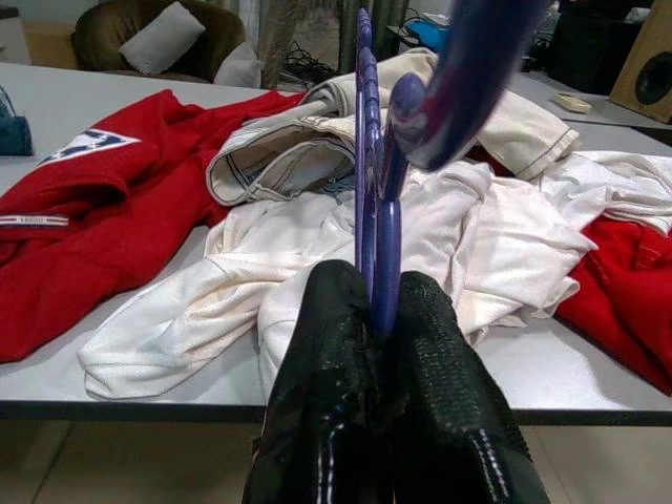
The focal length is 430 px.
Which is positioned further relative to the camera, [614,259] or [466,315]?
[614,259]

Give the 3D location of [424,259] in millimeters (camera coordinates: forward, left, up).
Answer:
(278, -56, -7)

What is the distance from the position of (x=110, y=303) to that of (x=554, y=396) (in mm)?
286

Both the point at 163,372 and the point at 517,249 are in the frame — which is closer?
the point at 163,372

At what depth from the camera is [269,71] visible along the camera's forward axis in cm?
136.9

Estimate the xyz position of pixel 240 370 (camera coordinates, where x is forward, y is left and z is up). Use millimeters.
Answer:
(247, 57, -70)

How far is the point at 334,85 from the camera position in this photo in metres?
0.350

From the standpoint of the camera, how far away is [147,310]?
246 mm

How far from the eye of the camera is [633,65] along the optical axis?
1.008 metres

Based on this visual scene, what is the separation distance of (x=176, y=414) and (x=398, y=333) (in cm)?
19.7

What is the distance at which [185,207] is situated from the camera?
13.84 inches

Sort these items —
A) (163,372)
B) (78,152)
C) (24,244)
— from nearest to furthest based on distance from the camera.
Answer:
(163,372) → (24,244) → (78,152)

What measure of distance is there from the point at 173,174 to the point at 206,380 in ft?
0.704

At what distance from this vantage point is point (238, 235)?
1.092 feet

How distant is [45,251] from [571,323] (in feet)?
1.216

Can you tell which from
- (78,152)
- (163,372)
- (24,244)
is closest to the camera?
(163,372)

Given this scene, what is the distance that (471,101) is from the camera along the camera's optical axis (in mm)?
47

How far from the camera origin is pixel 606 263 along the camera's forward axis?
1.131ft

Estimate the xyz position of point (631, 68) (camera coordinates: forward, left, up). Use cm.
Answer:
(101.1, -69.5, 43.0)

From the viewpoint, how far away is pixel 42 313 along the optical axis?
0.796 feet

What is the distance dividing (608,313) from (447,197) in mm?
140

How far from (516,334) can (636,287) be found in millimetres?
92
